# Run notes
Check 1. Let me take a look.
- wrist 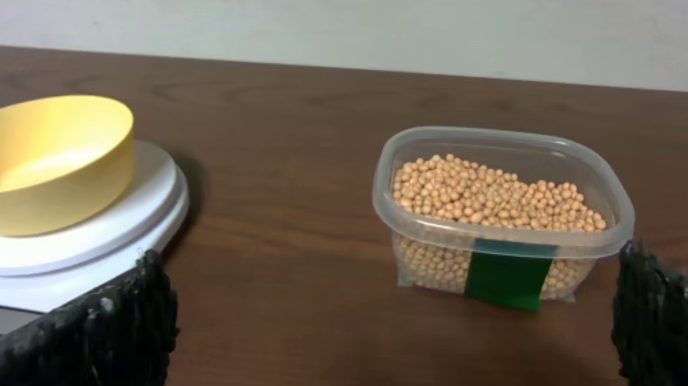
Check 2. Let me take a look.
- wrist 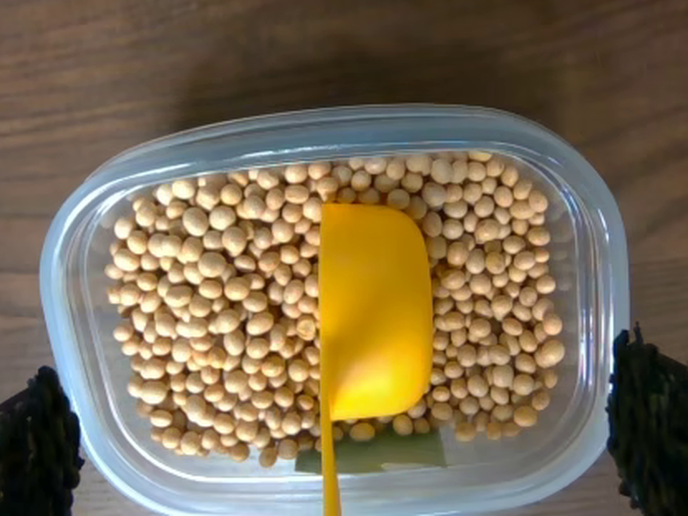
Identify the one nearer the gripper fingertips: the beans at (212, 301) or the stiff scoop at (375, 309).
The stiff scoop.

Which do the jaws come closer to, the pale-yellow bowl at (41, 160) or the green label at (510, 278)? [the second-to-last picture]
The green label.

